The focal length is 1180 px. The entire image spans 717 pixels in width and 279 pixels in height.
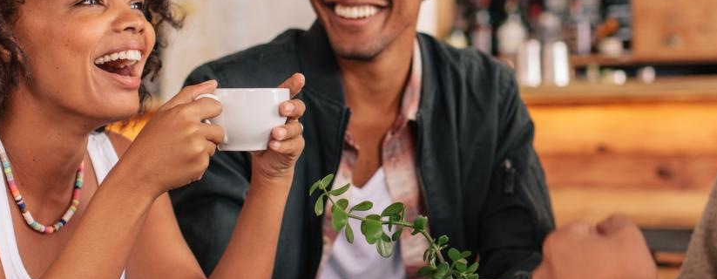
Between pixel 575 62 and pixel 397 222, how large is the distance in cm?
452

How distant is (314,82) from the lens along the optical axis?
84.4 inches

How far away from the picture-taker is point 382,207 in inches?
84.1

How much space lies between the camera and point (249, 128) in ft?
4.50

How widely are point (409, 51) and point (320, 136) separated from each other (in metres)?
0.28

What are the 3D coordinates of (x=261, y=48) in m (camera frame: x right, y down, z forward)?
(-0.18, -0.17, 2.18)

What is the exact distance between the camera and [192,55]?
14.1ft

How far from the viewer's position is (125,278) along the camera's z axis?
174cm

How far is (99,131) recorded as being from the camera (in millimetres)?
1833

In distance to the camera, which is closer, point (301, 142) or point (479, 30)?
point (301, 142)

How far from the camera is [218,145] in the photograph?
139cm

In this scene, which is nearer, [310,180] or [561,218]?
[310,180]

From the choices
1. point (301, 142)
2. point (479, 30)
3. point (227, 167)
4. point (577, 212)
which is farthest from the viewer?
point (479, 30)

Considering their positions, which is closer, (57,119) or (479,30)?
(57,119)

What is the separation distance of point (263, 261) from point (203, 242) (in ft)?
1.03

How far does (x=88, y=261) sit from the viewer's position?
135cm

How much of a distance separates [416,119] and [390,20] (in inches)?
7.6

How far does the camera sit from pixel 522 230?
2.09 meters

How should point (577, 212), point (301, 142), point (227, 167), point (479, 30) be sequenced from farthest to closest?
point (479, 30)
point (577, 212)
point (227, 167)
point (301, 142)

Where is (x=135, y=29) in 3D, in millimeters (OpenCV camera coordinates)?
(-293, -146, 1584)

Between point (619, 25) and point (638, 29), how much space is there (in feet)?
0.85

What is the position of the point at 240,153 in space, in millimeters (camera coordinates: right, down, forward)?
(-190, 23, 1942)

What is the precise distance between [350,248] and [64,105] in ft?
2.31
